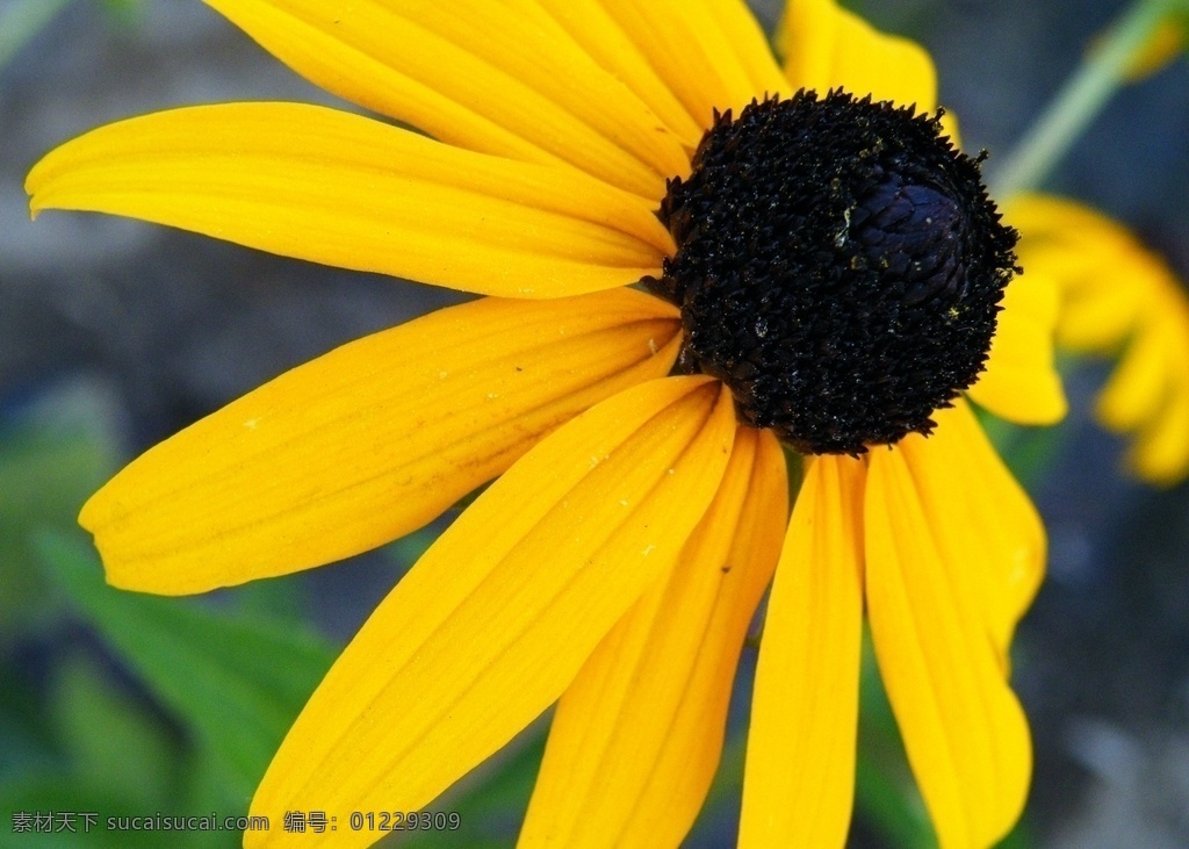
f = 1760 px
Q1. Quick one: is the black seed cone seen at (836, 266) under 28 millimetres wide? (Y/N)
A1. Y.

Q2. Quick check: how far is the yellow petal seen at (359, 199) from the black seed cone seen at (836, 266)? Spell it out.
A2. Twenty-three millimetres.

